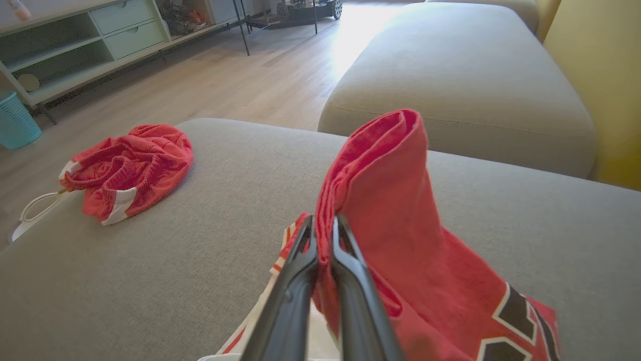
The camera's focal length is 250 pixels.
The surface at column 226, row 266 closer than the surface at column 503, row 70? Reply YES or NO.
Answer:
YES
The surface at column 185, row 13 is how far from the camera in millimeters? Just the number.
Answer:
2096
Please report the distance between the lens and the surface at column 136, row 262. Measure in millimeters. Just the number.
Answer:
263
Camera-to-surface at column 299, row 96 range in millimeters? Just the number.
Answer:
1412
Tell me the distance from the viewpoint to the surface at column 588, row 324. Measure in millimeters. Just the number.
Answer:
179
Tell me how far into the scene the surface at column 522, row 32 sits, measured from the camera. Measure in millimeters. Just the number.
Answer:
784
how far away is the surface at column 136, row 262 from the surface at column 185, row 13
Measure in millimeters. Just the number.
Answer:
2581
